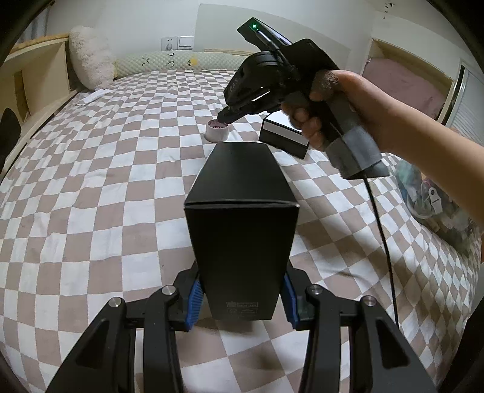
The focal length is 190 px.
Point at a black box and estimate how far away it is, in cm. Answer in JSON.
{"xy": [241, 203], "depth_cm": 6.8}
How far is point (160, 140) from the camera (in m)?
0.293
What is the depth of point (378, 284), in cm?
16.8
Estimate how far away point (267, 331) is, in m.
0.134
